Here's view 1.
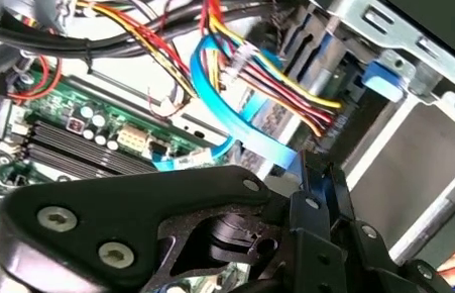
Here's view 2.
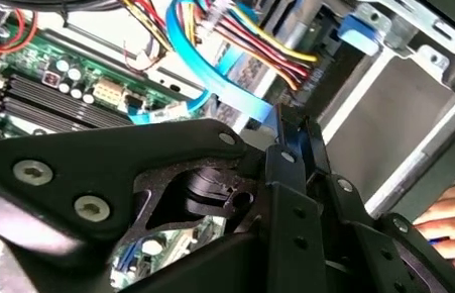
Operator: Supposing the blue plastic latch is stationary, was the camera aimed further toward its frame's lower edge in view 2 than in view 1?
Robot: yes
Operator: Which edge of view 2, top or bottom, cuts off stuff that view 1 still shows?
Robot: top
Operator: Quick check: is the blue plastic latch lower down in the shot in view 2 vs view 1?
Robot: no
